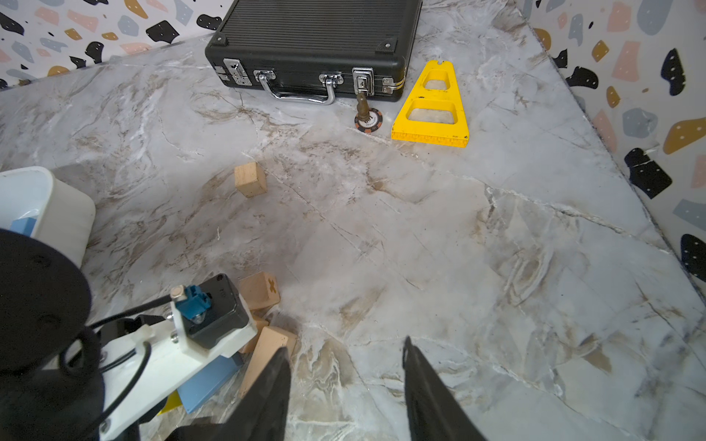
<question>how far left right up down to get on the black case seen at <306, 35>
Round it. Don't use digits.</question>
<answer>Six centimetres left, fifteen centimetres up.</answer>
<question>Quick sanity check: is the yellow triangle seen at <431, 111> closer than 60 centimetres to the end effector tips? True or false?</question>
<answer>True.</answer>
<question>Robot, how far forward along the approach axis is the black case seen at <306, 35> from your fingertips? Round it. Don't use digits.</question>
<answer>Thirty-five centimetres.</answer>
